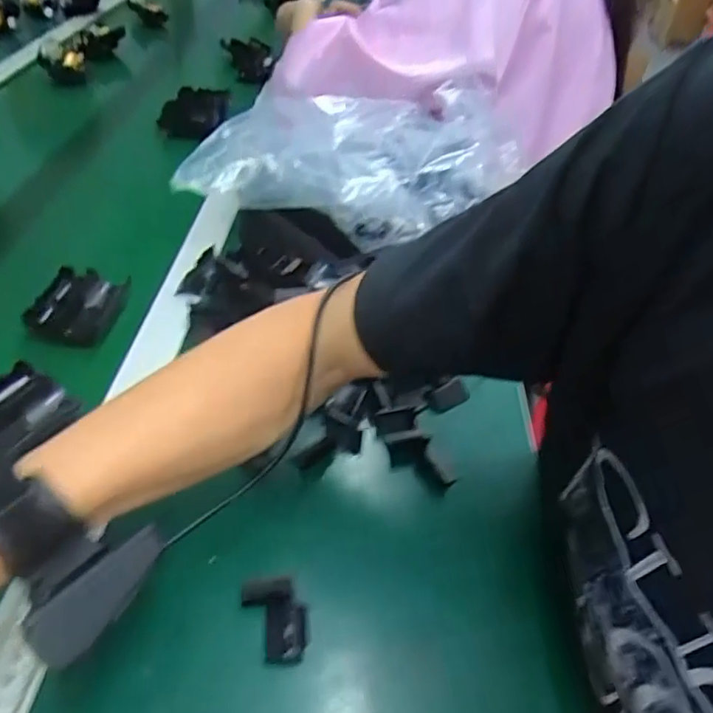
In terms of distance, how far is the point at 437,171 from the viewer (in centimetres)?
53.7

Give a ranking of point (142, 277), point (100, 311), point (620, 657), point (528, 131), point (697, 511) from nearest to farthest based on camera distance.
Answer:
point (697, 511) → point (620, 657) → point (100, 311) → point (528, 131) → point (142, 277)

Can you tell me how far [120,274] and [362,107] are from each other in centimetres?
99.7

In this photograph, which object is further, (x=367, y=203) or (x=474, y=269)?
(x=367, y=203)

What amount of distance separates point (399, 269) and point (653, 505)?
16.0 cm

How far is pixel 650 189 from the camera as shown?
0.214m

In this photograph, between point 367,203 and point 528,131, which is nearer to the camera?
point 367,203

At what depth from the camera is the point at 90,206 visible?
1.182 m

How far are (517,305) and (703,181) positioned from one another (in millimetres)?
85

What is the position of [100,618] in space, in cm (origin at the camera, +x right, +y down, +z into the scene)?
(-12.2, 12.5, 27.6)

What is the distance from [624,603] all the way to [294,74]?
83.5 cm

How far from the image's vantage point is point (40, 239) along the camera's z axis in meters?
1.301

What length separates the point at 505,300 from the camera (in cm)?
26.3

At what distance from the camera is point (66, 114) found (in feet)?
3.386

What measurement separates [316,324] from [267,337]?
31 mm

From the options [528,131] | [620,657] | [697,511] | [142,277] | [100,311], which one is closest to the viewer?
[697,511]

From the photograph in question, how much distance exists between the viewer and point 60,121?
3.500 ft

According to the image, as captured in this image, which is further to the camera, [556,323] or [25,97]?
[25,97]

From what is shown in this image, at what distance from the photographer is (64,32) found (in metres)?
1.021

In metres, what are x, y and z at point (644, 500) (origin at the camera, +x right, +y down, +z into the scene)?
(0.115, 0.057, 0.229)

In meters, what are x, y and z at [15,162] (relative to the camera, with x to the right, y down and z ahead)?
(-0.761, -0.434, 1.286)

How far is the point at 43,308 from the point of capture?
511mm

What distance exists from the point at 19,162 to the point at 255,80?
59.4cm
